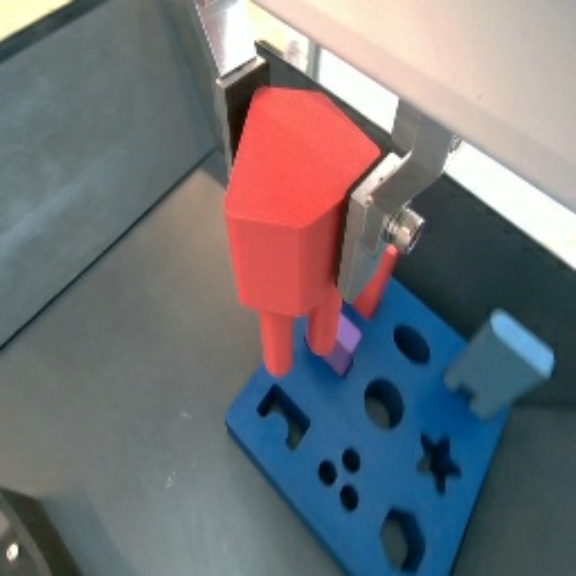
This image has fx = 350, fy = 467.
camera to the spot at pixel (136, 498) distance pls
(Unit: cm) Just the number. 37.4
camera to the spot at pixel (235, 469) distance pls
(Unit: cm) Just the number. 38.9
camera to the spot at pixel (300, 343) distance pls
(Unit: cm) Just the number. 39.6
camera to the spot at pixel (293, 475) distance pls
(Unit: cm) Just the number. 34.2
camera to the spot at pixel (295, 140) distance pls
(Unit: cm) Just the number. 12.2
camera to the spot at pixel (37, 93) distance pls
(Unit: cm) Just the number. 44.3
